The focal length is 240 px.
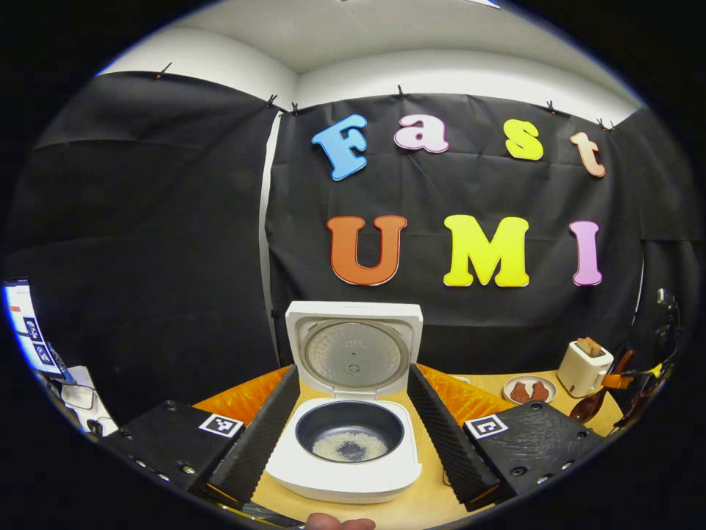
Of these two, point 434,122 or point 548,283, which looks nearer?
point 548,283

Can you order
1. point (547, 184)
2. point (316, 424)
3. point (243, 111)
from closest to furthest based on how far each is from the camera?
point (316, 424)
point (547, 184)
point (243, 111)

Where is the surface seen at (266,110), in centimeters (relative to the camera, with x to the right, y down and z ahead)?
(-42.5, -84.0, 84.1)

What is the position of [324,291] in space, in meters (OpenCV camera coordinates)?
(-0.114, 0.122, 0.928)

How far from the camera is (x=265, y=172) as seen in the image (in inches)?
37.04

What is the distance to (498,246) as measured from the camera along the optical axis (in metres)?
0.732

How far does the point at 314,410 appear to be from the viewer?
1.164ft

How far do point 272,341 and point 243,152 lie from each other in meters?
0.967

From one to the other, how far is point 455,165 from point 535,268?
54.0 cm

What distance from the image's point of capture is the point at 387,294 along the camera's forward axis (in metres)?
0.867

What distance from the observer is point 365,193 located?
0.887m

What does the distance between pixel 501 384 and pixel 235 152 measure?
1.370 m

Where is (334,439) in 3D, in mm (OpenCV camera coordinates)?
(-41, 396, 345)

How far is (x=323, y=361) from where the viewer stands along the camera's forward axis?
0.396 meters

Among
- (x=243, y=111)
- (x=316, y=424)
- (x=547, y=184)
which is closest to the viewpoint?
(x=316, y=424)

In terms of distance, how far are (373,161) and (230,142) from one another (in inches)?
23.80

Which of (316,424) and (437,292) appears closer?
(316,424)

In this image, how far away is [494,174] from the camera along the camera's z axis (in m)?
0.709

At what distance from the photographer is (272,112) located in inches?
34.48

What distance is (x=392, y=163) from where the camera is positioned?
844 millimetres

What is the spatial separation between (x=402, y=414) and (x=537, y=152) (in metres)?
1.107

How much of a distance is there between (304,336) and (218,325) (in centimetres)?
60.7

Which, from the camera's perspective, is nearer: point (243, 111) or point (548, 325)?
point (548, 325)
